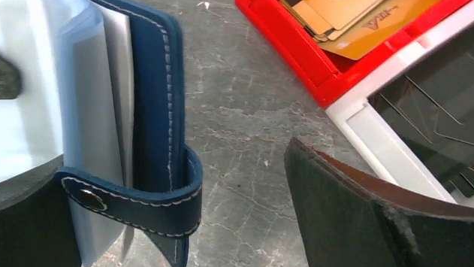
Looking from the camera, on which side of the wallet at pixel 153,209 would you fail to find the copper-tan card at pixel 403,6, left or right?
(A) left (B) right
(A)

The wallet would fall on which page of a book spread, left or right, if the image is printed mirrored?
(A) right (B) left
(A)

If a function returns true when its first argument is farther from the camera, does `check(the wallet, the copper-tan card at pixel 403,6)` return true?
(A) no (B) yes
(A)

Does moving the copper-tan card at pixel 403,6 to the image centre require decreasing its x-coordinate?
(A) yes (B) no
(A)

